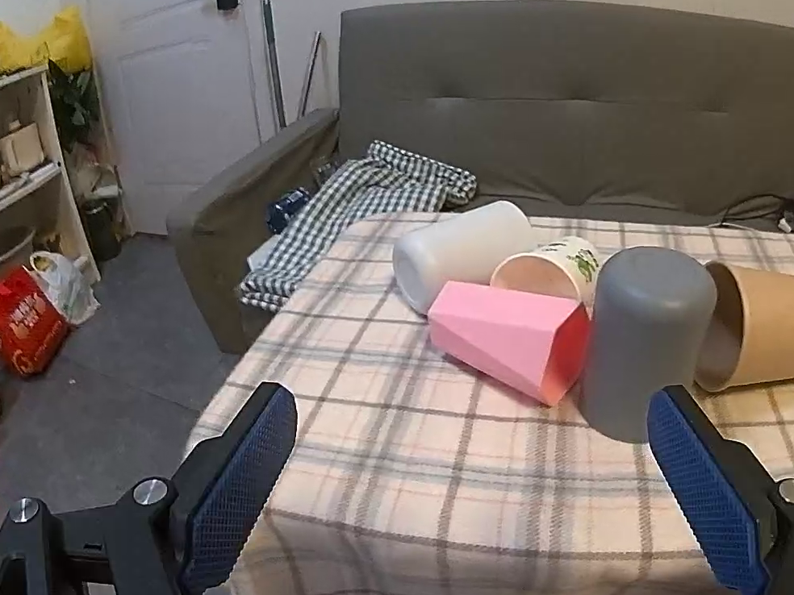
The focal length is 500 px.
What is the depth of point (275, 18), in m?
1.223
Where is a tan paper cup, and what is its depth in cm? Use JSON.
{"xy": [771, 337], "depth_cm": 26.5}
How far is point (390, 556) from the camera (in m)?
0.229
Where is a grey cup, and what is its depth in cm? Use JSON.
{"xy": [641, 339], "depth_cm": 24.5}
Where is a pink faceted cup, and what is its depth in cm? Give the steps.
Pixel: (508, 339)
Opposite edges: (488, 376), (529, 292)
Apparent size = √((529 − 488)² + (376 − 292)²) = 93 px
Actual size ≈ 6.0 cm
Depth = focal length × actual size / apparent size = 500 × 6.0 / 93 = 32.3 cm
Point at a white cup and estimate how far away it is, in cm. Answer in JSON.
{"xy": [460, 252], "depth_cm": 37.7}
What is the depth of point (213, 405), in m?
0.304
